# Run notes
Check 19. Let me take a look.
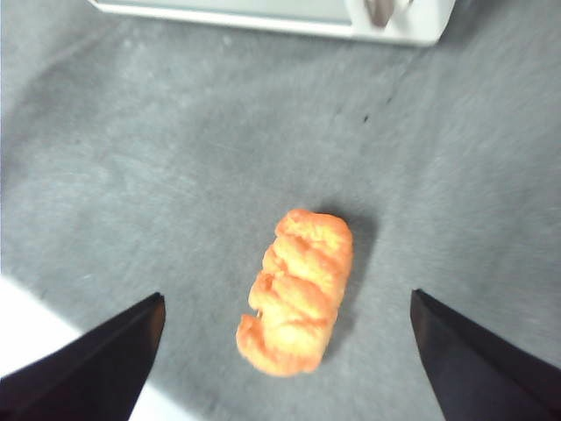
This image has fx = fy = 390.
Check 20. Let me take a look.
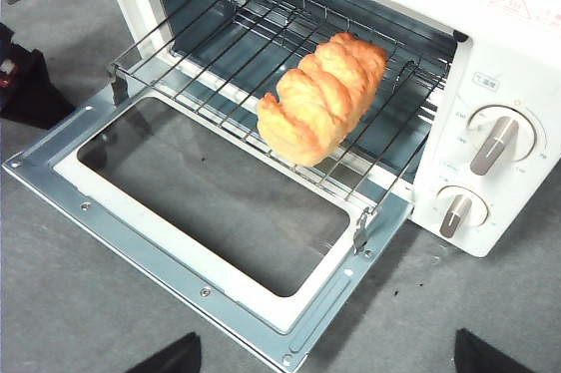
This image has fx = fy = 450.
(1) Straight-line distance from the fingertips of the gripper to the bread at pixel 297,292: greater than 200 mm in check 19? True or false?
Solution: false
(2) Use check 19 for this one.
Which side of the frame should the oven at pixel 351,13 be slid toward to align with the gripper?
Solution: left
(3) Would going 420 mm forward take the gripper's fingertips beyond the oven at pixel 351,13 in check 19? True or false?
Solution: true
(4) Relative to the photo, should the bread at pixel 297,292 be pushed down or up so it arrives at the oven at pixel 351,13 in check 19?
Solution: up
